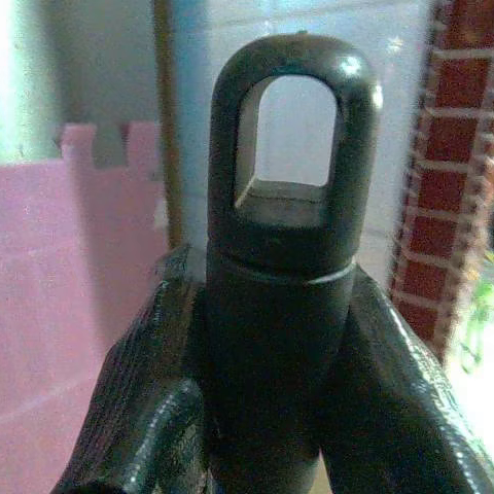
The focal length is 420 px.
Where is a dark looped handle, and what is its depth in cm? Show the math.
Position in the image: (298, 228)
Endpoints: (211, 140), (370, 164)
Size in the image = sqrt((370 - 211)**2 + (164 - 140)**2) = 161 px
Real size ~ 2.2 cm
Distance = focal length * real size / size in the image = 420 * 2.2 / 161 = 5.7 cm
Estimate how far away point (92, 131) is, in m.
0.400
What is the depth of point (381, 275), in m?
0.446
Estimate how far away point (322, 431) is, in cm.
7.0
